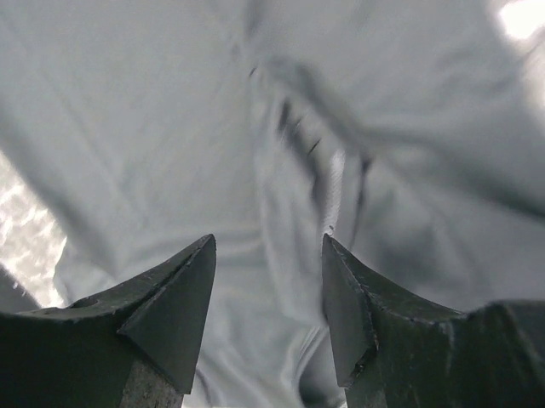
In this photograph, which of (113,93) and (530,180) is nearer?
(530,180)

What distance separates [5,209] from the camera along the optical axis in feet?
1.05

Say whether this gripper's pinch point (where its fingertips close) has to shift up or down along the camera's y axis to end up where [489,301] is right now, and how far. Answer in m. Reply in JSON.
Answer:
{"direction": "down", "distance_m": 0.035}

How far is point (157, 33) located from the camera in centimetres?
19.9

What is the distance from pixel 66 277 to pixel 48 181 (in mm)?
97

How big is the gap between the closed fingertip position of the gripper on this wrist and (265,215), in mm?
61

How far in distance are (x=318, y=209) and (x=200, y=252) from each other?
0.09 m

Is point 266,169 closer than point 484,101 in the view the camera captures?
No

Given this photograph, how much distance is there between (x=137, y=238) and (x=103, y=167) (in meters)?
0.06

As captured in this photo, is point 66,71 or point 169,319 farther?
point 66,71

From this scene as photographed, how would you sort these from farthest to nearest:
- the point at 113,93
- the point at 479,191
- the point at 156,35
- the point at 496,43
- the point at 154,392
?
1. the point at 113,93
2. the point at 156,35
3. the point at 479,191
4. the point at 496,43
5. the point at 154,392

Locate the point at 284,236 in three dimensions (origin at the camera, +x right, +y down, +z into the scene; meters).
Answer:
(0.004, 0.021, 0.209)

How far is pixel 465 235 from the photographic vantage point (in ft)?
0.56

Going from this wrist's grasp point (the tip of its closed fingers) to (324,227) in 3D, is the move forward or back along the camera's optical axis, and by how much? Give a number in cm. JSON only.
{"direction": "forward", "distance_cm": 5.0}

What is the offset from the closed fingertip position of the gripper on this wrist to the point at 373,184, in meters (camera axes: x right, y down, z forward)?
(0.056, -0.028, 0.031)

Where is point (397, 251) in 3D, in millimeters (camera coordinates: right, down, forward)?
(66, 27, 187)

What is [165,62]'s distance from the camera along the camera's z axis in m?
0.20

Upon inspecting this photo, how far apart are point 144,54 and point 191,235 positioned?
0.403 ft

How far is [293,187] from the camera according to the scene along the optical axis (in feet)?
0.65

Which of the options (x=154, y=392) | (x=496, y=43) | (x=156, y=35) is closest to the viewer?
(x=154, y=392)

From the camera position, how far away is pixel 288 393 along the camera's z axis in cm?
25.6

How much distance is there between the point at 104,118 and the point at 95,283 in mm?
155

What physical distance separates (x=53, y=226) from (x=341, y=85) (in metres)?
0.28

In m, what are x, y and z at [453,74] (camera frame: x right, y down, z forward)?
(0.079, -0.058, 0.151)

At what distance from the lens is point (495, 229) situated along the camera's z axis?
0.17 meters

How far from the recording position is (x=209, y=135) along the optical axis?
208 mm

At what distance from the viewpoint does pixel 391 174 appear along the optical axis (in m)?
0.17
